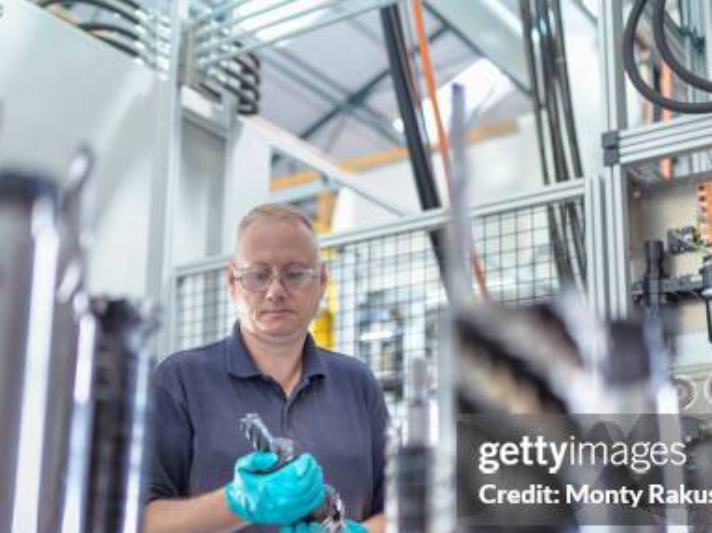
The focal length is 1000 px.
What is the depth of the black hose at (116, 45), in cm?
232.0
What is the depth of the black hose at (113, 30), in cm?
212.7
